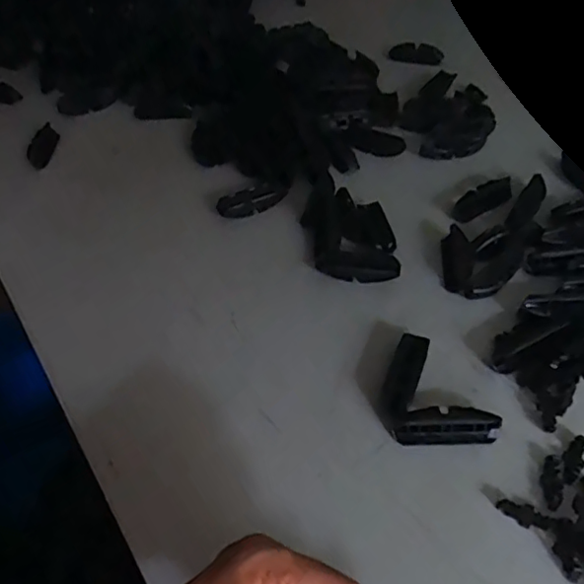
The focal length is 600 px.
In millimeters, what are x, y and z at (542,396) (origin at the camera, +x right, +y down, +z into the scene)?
(179, 74, 426)

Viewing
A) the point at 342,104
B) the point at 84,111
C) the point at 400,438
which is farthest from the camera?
the point at 84,111

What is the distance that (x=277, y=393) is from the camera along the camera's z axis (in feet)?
1.458

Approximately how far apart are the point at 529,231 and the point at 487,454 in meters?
0.225

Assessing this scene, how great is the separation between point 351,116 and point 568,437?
0.420 metres

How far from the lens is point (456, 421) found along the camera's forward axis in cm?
40.3

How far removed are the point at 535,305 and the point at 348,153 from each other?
26.9 cm

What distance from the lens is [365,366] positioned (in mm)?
452

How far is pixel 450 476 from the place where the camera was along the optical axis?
1.274ft

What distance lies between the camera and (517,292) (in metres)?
0.499

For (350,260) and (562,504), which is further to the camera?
(350,260)

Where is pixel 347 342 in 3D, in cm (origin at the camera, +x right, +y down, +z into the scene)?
(4.4, 4.0, 47.2)

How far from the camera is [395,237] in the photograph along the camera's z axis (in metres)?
0.538

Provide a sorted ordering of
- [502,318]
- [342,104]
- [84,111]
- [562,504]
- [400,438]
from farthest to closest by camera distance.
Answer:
[84,111] → [342,104] → [502,318] → [400,438] → [562,504]

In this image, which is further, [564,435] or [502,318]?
[502,318]

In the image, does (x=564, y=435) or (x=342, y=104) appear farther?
(x=342, y=104)

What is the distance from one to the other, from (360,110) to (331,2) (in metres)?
0.443

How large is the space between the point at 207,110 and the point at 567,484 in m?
0.555

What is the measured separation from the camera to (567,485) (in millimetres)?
379

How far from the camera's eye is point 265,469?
399 mm

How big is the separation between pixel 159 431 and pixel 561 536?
26.9 centimetres

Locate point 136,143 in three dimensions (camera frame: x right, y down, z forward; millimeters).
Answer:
(-187, -179, 717)

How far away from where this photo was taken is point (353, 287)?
0.514 metres
